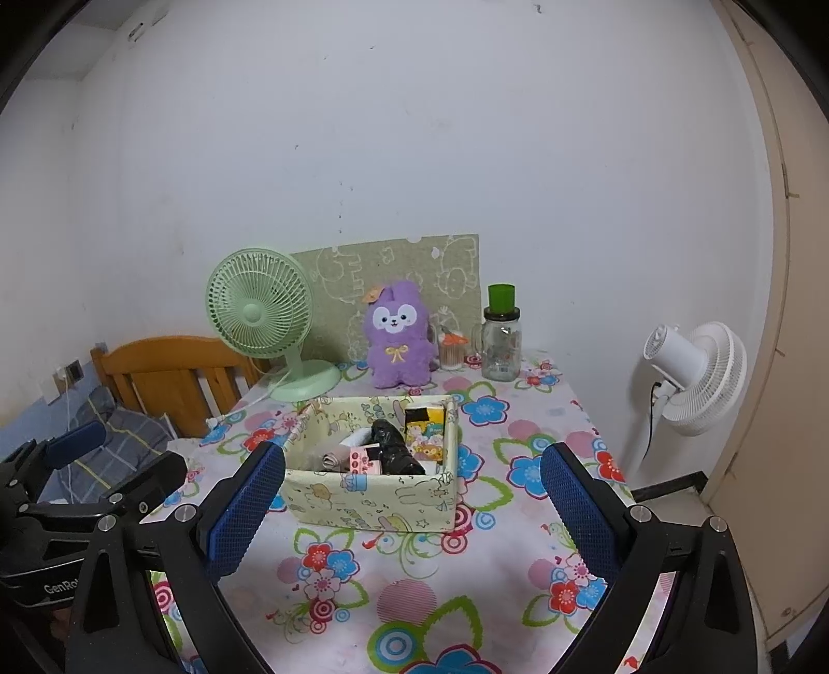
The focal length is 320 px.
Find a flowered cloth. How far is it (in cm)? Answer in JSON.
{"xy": [496, 595], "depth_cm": 23.9}
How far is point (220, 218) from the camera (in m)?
0.658
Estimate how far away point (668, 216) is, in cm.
56.0
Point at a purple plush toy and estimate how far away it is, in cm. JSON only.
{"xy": [395, 326], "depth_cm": 63.7}
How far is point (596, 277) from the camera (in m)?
0.653
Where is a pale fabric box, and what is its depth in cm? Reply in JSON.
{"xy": [332, 499], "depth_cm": 30.3}
